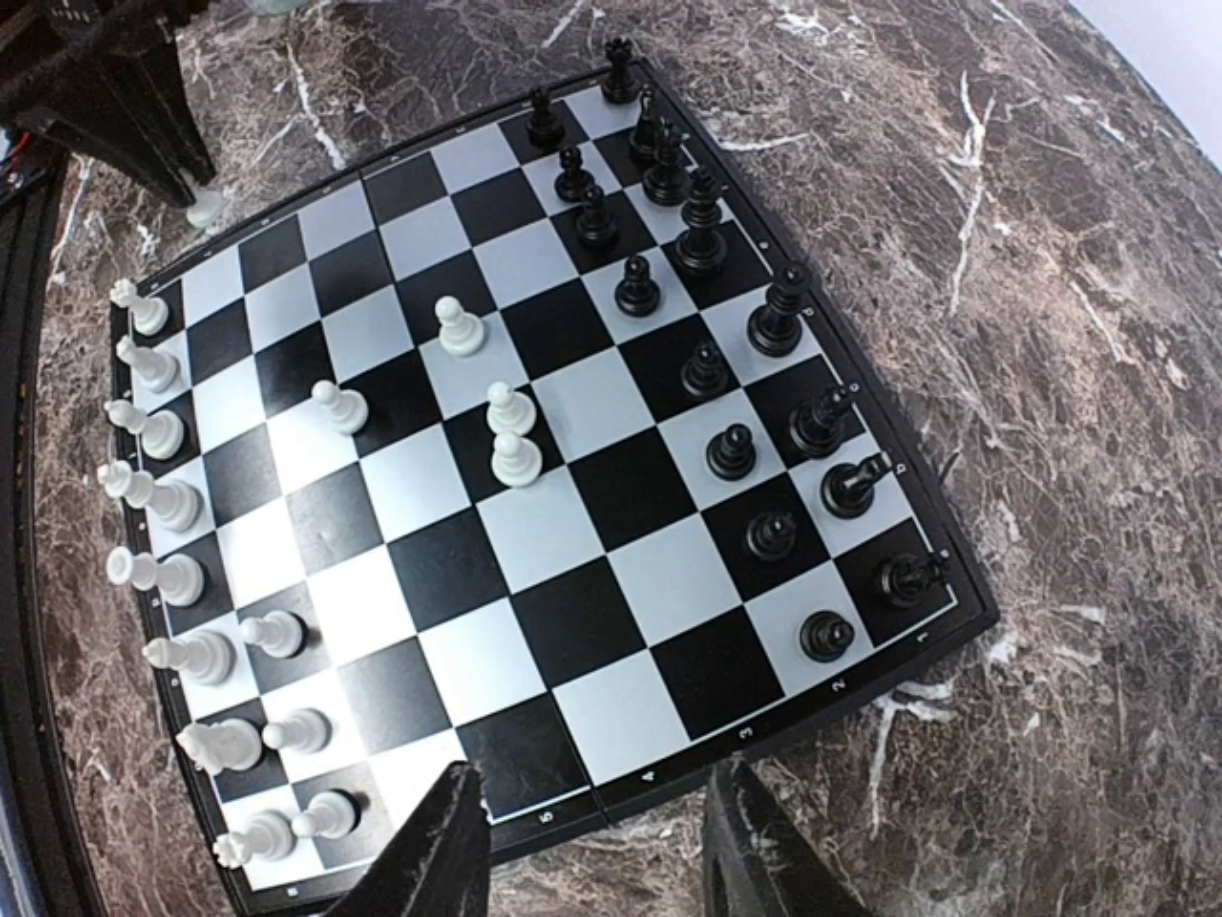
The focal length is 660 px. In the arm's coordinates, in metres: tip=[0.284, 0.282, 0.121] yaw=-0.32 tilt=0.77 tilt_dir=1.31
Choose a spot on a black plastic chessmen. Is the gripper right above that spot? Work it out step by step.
Black plastic chessmen: at (669, 182)
Going straight down, the gripper lands at: (614, 736)
Offset right in the image: about 0.023 m
Offset up in the image: about 0.191 m
Image right, in the arm's axes = (cos(yaw), sin(yaw)) = (cos(-0.32), sin(-0.32)) = (0.949, -0.315)
Image up, in the arm's axes = (-sin(yaw), cos(yaw)) = (0.315, 0.949)
Move = offset right * image right + offset up * image up = 0.023 * (0.949, -0.315) + 0.191 * (0.315, 0.949) = (0.082, 0.174) m
New position = tip + move = (0.284, 0.282) + (0.082, 0.174) = (0.366, 0.456) m
Distance to move = sqrt(0.082^2 + 0.174^2) = 0.192 m
Lined up (within 0.02 m)? 0.192 >= 0.02, so no
